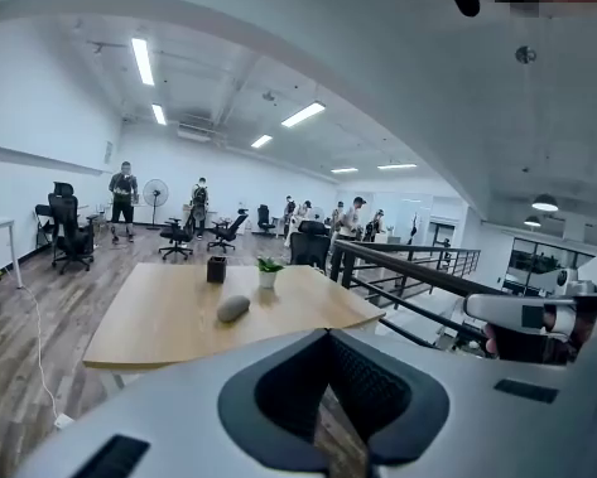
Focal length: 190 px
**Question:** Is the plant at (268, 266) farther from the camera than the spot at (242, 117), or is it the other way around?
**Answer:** I'd go with the spot at (242, 117).

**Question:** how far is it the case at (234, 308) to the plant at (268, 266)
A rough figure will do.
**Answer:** Close to 33 centimeters.

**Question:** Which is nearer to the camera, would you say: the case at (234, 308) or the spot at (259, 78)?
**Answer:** The case at (234, 308) is nearer.

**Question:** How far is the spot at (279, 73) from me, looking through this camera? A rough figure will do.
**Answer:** I'd estimate 281 centimeters.

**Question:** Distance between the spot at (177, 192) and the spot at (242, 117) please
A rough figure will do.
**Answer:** 270 centimeters or so.

